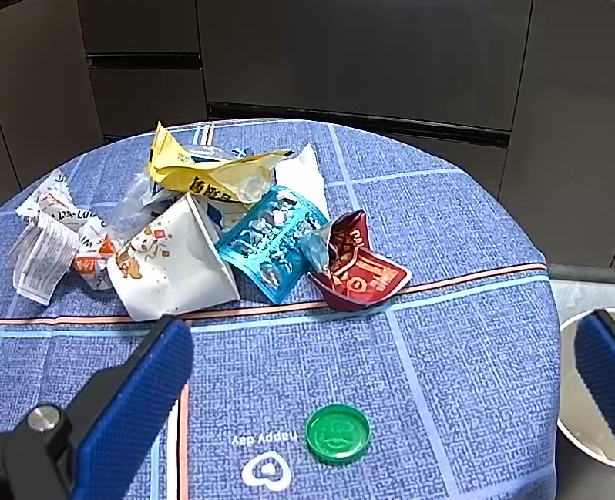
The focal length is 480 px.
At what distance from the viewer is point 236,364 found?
31.3 cm

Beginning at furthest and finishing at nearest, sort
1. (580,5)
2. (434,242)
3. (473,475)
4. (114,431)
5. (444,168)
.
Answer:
(580,5), (444,168), (434,242), (473,475), (114,431)

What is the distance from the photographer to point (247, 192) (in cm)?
36.0

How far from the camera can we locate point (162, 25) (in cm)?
93.6

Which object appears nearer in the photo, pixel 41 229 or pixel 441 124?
pixel 41 229

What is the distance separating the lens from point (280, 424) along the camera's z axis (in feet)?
0.90

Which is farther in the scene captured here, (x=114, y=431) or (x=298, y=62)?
(x=298, y=62)

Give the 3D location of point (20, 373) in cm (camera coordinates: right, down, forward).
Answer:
(-21.6, 9.8, 29.9)

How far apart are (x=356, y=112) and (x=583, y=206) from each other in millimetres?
553

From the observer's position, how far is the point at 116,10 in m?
0.94

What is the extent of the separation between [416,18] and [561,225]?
580mm

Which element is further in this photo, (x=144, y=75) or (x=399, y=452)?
(x=144, y=75)

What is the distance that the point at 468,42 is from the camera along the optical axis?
782 millimetres

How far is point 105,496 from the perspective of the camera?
0.246 feet

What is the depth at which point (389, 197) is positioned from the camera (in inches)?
17.51

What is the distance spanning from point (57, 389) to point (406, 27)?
2.639 ft

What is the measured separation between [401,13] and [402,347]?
2.276 ft

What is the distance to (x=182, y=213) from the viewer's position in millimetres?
314

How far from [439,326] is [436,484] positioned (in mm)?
122

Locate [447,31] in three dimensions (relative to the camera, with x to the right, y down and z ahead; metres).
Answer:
(0.251, -0.402, 0.779)

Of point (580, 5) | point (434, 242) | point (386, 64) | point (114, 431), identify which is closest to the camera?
point (114, 431)

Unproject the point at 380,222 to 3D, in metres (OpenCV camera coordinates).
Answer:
(0.065, -0.025, 0.419)

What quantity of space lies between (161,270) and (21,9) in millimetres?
876
